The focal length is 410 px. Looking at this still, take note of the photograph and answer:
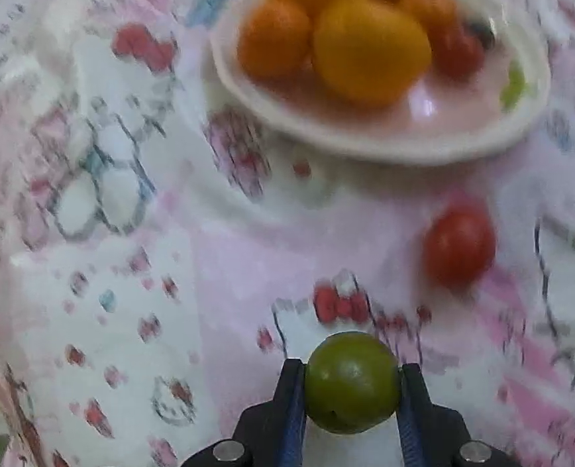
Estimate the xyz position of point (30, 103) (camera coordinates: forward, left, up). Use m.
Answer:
(0.215, 0.167, 0.085)

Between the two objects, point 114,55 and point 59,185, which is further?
point 114,55

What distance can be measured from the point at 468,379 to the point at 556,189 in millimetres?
116

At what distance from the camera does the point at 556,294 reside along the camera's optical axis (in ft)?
0.530

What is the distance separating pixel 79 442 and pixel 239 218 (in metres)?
0.120

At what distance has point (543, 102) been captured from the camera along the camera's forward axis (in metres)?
0.178

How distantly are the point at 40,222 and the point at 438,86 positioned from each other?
0.744 feet

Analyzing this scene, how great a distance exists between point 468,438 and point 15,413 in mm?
192

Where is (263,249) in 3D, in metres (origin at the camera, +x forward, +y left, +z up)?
(0.179, 0.010, -0.007)

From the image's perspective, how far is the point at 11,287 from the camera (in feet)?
0.547

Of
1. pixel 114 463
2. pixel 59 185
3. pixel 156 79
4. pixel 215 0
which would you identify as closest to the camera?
pixel 114 463

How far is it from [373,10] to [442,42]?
2.37 inches

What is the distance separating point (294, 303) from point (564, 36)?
0.262m

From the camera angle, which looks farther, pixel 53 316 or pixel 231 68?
pixel 231 68

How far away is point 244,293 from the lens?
0.553 feet

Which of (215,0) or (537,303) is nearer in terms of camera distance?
(537,303)

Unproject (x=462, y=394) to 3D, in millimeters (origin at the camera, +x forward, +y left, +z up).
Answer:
(145, -70, -65)

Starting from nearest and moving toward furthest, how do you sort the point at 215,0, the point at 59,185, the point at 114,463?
the point at 114,463 → the point at 59,185 → the point at 215,0

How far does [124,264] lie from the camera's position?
0.559ft

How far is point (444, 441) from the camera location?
0.075 meters

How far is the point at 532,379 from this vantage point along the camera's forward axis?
0.142m

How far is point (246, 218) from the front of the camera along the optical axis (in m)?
0.185

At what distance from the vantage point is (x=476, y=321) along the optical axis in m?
0.162
